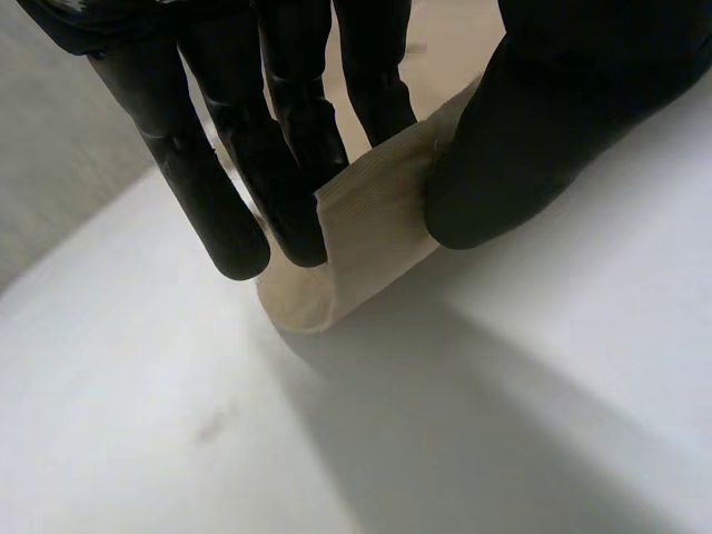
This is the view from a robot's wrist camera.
### Pick the farther one: the spot at pixel x=37, y=105 or the spot at pixel x=452, y=299.
the spot at pixel x=37, y=105

### Pick the farther one: the spot at pixel x=454, y=436 or the spot at pixel x=411, y=358.
the spot at pixel x=411, y=358

### How far is the spot at pixel x=411, y=358 away from the spot at pixel x=345, y=407?
3.5 cm

### What's the straight distance from the spot at pixel x=579, y=219 over to the spot at pixel x=259, y=439?
17.6 cm

### Tell me the distance from the viewpoint to the spot at pixel x=579, y=219.
19.6 cm

### I'd like the distance from the camera to the spot at pixel x=345, y=407.
18.8 cm

### Can you measure the spot at pixel x=454, y=436 to the spot at pixel x=452, y=299?
6.3 cm

### Camera-to-spot at pixel x=259, y=439 range?
19.9 cm

